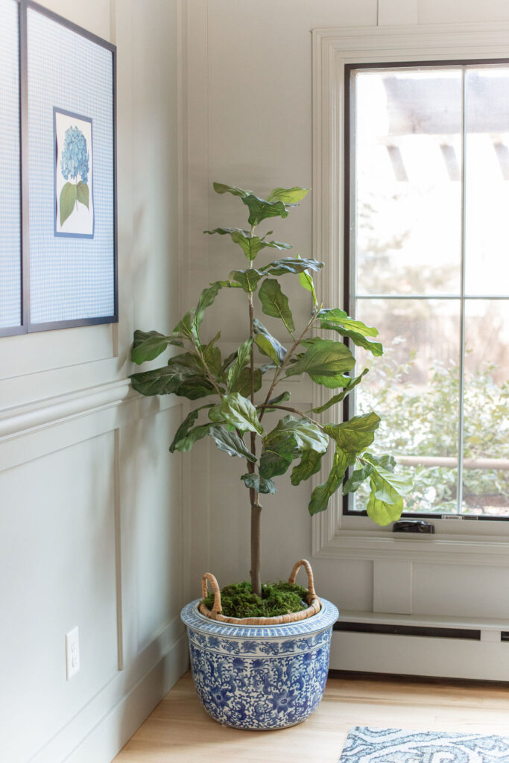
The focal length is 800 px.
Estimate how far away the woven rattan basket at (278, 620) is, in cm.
240.8
